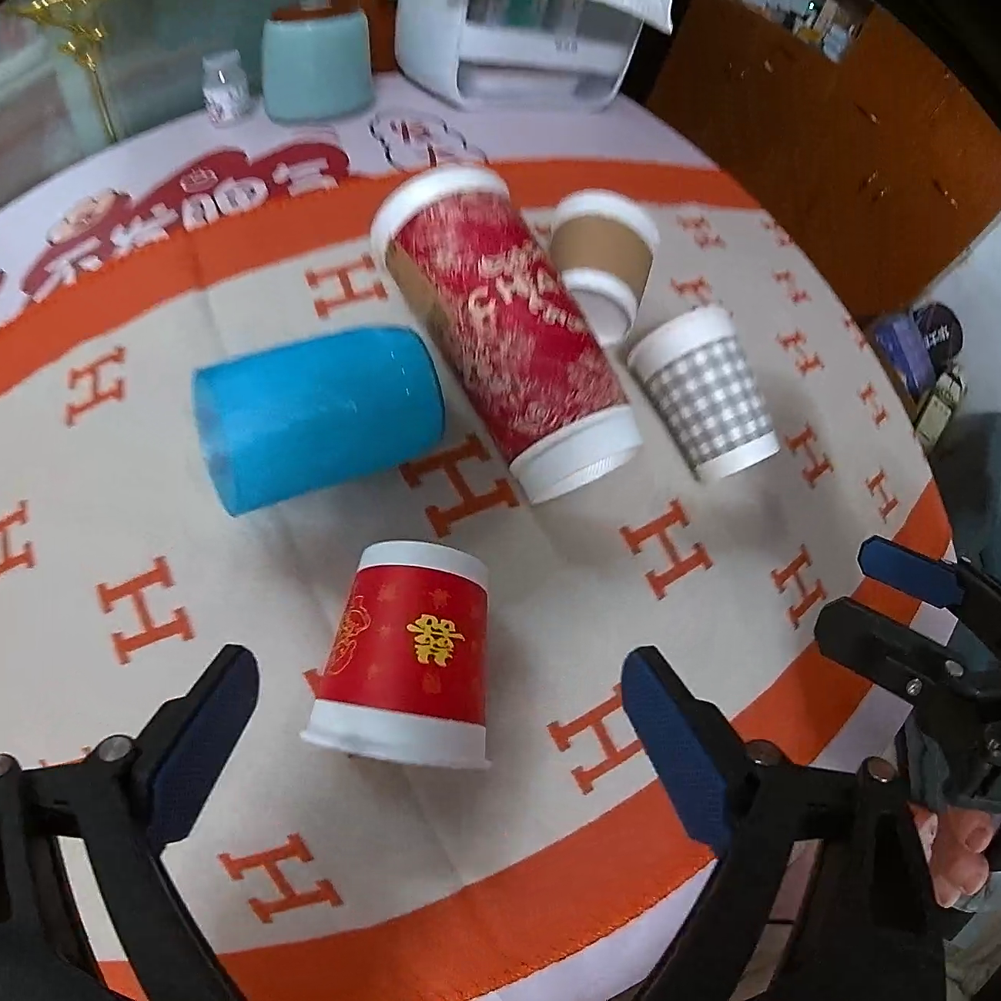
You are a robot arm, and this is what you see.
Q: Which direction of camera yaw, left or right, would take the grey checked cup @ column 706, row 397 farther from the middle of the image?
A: Left
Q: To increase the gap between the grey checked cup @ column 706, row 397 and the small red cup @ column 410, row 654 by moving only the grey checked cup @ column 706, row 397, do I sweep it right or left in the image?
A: Right
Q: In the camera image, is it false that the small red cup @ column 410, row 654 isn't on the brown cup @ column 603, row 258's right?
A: No
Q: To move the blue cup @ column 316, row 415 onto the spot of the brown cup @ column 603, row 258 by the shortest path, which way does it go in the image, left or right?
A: Right
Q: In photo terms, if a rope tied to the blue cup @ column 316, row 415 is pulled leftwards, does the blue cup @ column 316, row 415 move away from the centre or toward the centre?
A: Away from the centre
